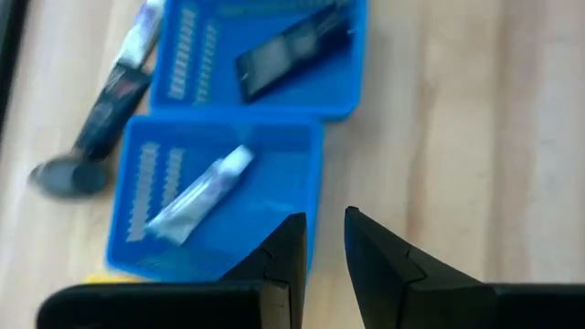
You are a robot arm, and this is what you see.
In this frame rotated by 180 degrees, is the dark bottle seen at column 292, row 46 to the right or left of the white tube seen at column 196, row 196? left
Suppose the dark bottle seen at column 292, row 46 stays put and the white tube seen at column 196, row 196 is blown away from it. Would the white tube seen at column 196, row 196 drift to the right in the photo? no
